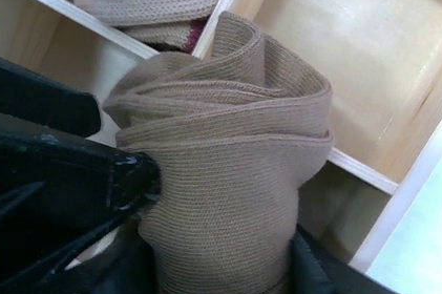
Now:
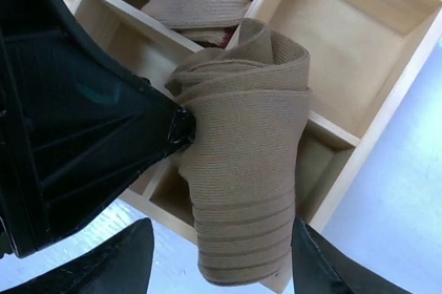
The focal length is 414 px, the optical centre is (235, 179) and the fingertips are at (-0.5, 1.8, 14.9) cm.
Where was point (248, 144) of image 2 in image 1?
[231, 219]
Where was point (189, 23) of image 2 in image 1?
[134, 18]
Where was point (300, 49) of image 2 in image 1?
[311, 72]
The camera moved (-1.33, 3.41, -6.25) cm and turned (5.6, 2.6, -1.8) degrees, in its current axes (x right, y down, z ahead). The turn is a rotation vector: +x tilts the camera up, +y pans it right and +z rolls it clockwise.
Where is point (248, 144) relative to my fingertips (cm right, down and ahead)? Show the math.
Same point in image 1: (231, 219)
Lens distortion: small
With the camera's turn undone = (231, 219) rotated by (-5.6, -2.6, 1.8) degrees = (210, 260)
Disparity in y = 260 - 144 = 116 px
Pixels from centre = 260 - 179 = 81 px
Depth = (focal length * move down - pixels from centre * move ahead) / disparity = (414 * 3.41 - 81 * (-6.25)) / 116 = (1411.74 - (-506.25)) / 116 = 1917.99 / 116 = 16.5 cm
Right of the camera = (x - centre x) * depth / focal length = (248 - 235) * 16.5 / 414 = 0.5 cm
Down from the camera = (y - centre y) * depth / focal length = (144 - 179) * 16.5 / 414 = -1.4 cm
Offset = (right, down, depth) - fingertips = (0.5, -1.4, 16.5) - (-0.5, 1.8, 14.9) = (1.0, -3.2, 1.6) cm
Between the fingers? no
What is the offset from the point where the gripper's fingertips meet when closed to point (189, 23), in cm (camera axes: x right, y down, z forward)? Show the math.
Same point in image 1: (134, 18)
Lens distortion: small
With the camera's turn undone = (134, 18) rotated by (-5.6, -2.6, 1.8) degrees = (122, 58)
Disparity in x = 122 - 189 = -67 px
Pixels from centre = 122 - 235 = -113 px
Depth = (focal length * move right - pixels from centre * move ahead) / disparity = (414 * (-1.33) - (-113) * (-6.25)) / (-67) = (-550.62 - 706.25) / (-67) = -1256.87 / (-67) = 18.8 cm
Right of the camera = (x - centre x) * depth / focal length = (189 - 235) * 18.8 / 414 = -2.1 cm
Down from the camera = (y - centre y) * depth / focal length = (23 - 179) * 18.8 / 414 = -7.1 cm
Offset = (right, down, depth) - fingertips = (-2.1, -7.1, 18.8) - (-0.5, 1.8, 14.9) = (-1.6, -8.9, 3.9) cm
Between the fingers? no
